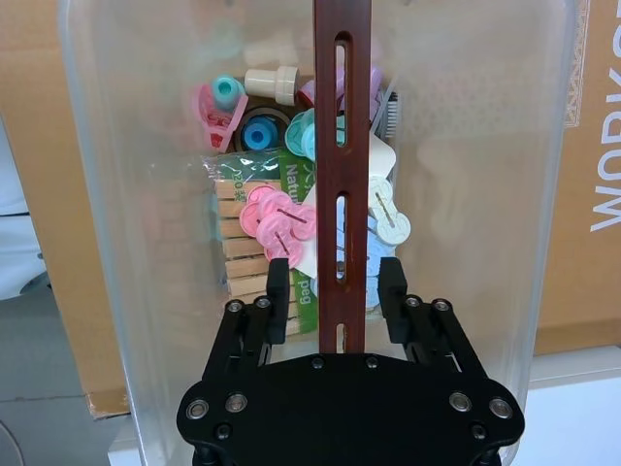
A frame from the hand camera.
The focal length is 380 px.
Work out how far the surface at (604, 238) is from the surface at (605, 101).
A) 4.9 inches
B) 1.0 inches
C) 1.7 inches
D) 2.9 inches
-> A
camera to the surface at (298, 65) distance pls
A) 5.3 inches
B) 11.5 inches
-> B
How far away from the viewer does the surface at (604, 238) sit?
A) 29.5 inches
B) 13.9 inches
-> B
From the camera, how far is the surface at (15, 58)?
A) 6.7 inches
B) 17.1 inches
C) 10.7 inches
D) 27.3 inches
-> C
Given 2 inches, is the surface at (441, 381) nearer the camera than that?
A) Yes
B) No
-> B
Let me know the depth of the surface at (258, 234).
A) 10.1 inches
B) 6.6 inches
-> A
i need the depth for the surface at (309, 102)
A) 3.7 inches
B) 6.4 inches
C) 11.0 inches
D) 2.1 inches
-> C
